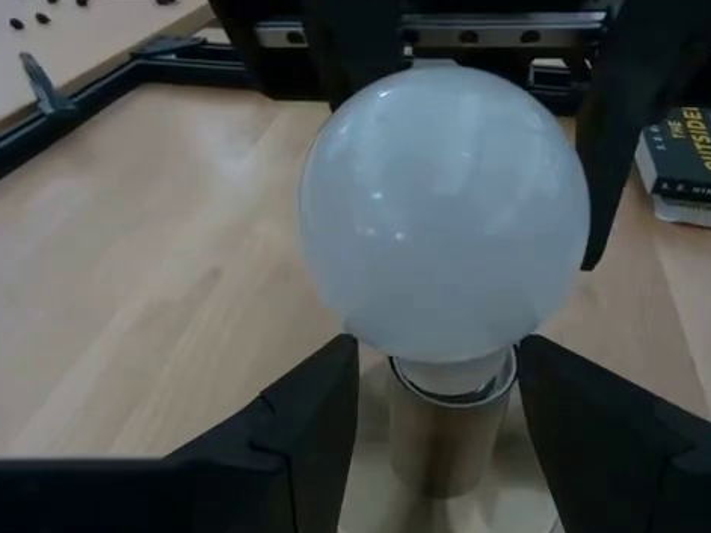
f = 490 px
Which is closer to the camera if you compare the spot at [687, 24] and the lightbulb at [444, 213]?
Going with the lightbulb at [444, 213].

